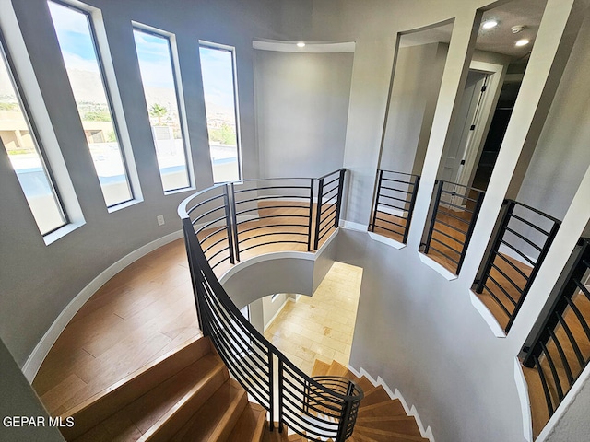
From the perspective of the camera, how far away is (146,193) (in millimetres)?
2859

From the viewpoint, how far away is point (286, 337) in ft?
17.5

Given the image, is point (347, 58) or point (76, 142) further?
point (347, 58)

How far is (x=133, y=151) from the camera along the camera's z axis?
2.60 metres

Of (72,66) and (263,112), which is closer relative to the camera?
(72,66)

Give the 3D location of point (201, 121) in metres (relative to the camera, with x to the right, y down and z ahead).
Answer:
(-1.19, -1.27, 3.14)

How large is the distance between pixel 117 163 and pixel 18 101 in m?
0.85

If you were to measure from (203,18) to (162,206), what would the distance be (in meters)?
2.22

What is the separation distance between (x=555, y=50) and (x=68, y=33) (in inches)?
141

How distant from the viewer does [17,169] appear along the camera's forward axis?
1.76 metres

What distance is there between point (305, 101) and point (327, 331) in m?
4.68

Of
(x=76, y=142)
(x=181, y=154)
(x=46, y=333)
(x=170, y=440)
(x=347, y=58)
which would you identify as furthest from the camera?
(x=347, y=58)

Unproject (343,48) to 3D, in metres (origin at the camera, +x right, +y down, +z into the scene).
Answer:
(0.71, -2.53, 3.61)

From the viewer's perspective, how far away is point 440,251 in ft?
8.63

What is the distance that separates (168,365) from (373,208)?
3.05 m

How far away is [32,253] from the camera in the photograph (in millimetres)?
1709

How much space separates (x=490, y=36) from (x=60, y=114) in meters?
4.52

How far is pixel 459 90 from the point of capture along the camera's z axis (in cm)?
232

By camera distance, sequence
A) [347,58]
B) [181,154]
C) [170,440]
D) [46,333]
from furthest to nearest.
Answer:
[347,58] → [181,154] → [46,333] → [170,440]

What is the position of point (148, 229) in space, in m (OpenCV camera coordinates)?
(-1.77, 0.11, 3.00)

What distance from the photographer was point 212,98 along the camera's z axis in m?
3.26

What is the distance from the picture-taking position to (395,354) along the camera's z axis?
339 centimetres

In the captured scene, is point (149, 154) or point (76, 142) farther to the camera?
point (149, 154)
